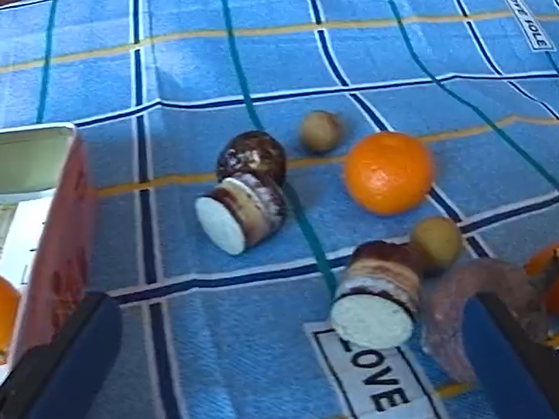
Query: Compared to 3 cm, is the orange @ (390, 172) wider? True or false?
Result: True.
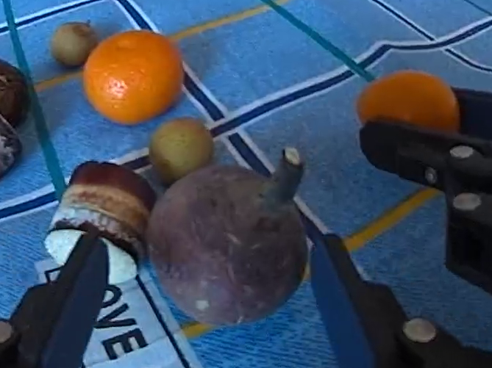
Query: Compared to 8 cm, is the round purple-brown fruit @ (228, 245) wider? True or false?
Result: False.
